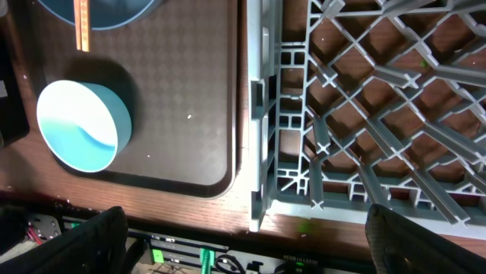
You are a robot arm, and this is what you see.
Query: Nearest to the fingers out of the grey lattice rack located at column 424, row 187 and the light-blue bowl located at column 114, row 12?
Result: The grey lattice rack
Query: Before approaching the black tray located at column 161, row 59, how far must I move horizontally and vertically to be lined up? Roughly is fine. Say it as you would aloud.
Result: Ten centimetres to the left; three centimetres up
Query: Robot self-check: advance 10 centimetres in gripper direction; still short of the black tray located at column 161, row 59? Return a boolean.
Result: True
